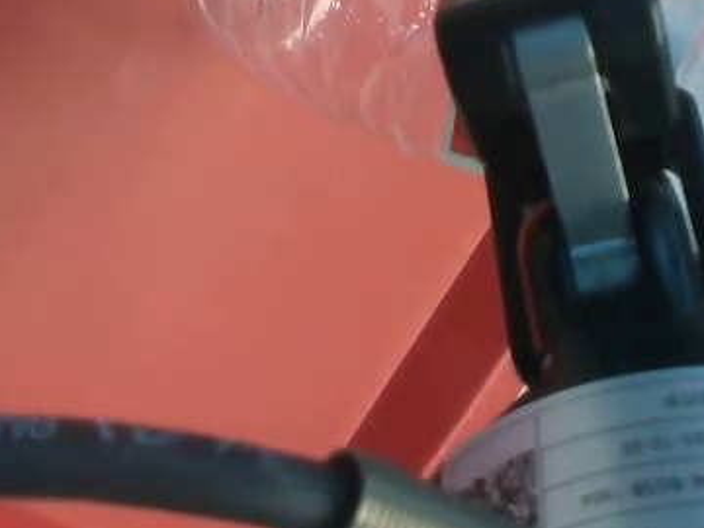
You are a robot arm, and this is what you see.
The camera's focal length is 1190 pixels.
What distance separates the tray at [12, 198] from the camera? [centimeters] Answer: 31.5
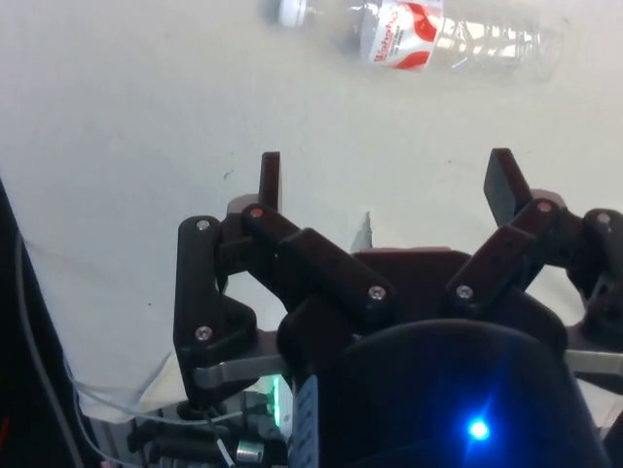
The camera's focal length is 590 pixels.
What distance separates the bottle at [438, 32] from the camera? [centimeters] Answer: 45.9
